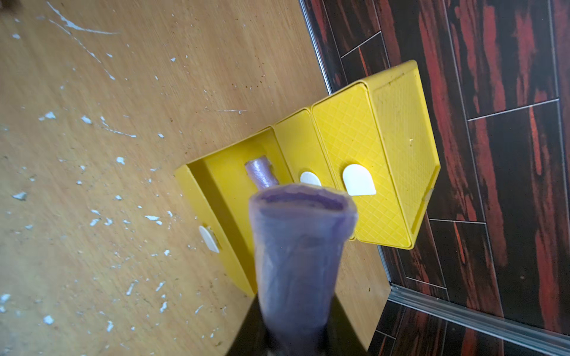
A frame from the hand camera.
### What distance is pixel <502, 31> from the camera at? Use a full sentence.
From where the picture was taken, pixel <502, 31> is about 33.0 centimeters away.

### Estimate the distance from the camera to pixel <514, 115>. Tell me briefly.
The depth of pixel <514, 115> is 35.6 centimeters.

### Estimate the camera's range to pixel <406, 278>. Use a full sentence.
From the look of it, pixel <406, 278> is 66.0 centimeters from the camera.

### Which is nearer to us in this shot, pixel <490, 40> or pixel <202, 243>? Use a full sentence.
For pixel <490, 40> versus pixel <202, 243>, closer to the camera is pixel <202, 243>.

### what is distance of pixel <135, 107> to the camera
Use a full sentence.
From where the picture was taken, pixel <135, 107> is about 25.3 centimeters away.

